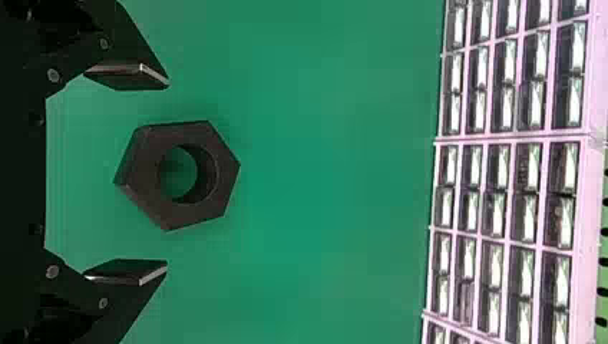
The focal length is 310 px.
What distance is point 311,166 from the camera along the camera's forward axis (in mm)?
397

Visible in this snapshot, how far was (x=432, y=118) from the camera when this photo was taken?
1.901 ft

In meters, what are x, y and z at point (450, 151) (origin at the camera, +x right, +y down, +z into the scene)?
(0.265, -0.043, 0.562)

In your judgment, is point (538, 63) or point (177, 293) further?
point (538, 63)

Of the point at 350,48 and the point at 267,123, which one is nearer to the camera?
the point at 267,123

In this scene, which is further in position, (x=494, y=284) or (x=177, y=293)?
(x=494, y=284)

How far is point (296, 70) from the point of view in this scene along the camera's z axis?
375mm

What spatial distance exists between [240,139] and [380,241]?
0.291 m

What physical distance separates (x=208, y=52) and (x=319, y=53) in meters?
0.149

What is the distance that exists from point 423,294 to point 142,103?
56.3 cm

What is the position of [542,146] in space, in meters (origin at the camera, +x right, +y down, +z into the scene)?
(0.353, -0.042, 0.456)

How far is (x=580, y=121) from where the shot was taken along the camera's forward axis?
42.6 cm

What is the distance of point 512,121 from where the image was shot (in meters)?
0.490

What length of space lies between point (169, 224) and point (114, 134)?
0.304 ft

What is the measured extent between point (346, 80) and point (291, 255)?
0.248m

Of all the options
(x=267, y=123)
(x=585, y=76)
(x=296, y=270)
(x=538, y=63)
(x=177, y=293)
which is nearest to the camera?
(x=177, y=293)

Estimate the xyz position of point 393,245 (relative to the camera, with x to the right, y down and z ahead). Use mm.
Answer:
(148, 120, 521)

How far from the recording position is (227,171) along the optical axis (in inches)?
10.80

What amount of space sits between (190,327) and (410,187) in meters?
0.405

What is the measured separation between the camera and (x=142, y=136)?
0.235m

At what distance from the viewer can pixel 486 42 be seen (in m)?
0.527

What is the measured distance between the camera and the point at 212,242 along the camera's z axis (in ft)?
1.037

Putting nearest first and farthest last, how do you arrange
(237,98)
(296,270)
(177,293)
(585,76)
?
(177,293), (237,98), (296,270), (585,76)
